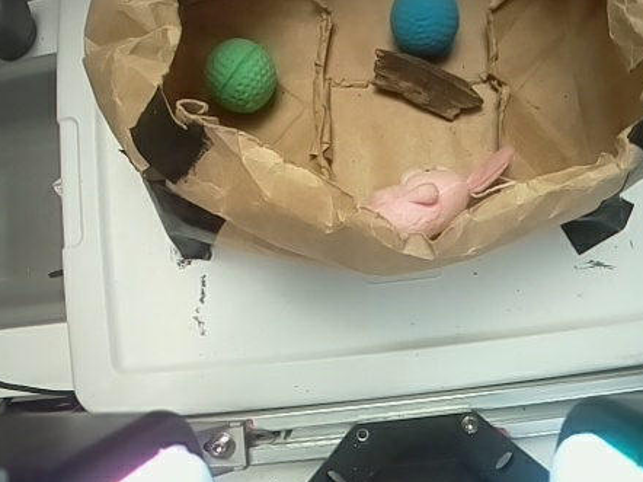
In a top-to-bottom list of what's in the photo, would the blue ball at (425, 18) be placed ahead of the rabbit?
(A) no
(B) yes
(B) yes
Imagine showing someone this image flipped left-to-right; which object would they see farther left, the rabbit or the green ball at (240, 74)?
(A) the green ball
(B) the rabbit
(B) the rabbit
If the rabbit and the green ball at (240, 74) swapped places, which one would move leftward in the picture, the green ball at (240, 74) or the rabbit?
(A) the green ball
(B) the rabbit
(B) the rabbit
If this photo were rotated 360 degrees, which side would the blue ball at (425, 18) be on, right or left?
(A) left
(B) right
(B) right
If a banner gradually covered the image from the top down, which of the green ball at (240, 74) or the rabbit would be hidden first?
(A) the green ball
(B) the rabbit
(A) the green ball
